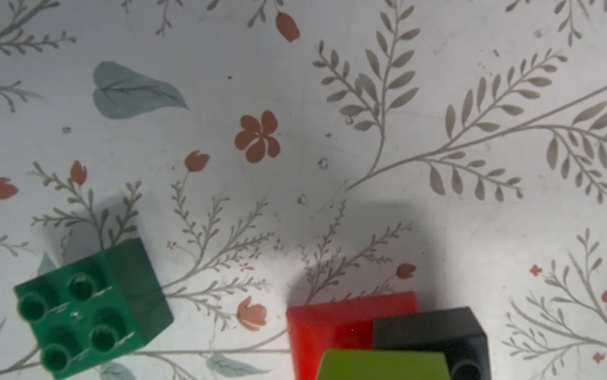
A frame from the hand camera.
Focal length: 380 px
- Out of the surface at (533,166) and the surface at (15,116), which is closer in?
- the surface at (533,166)
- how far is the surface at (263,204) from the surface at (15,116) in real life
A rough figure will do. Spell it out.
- nine centimetres
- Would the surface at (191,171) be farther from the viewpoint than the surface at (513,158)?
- yes
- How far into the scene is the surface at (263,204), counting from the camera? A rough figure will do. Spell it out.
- fourteen centimetres
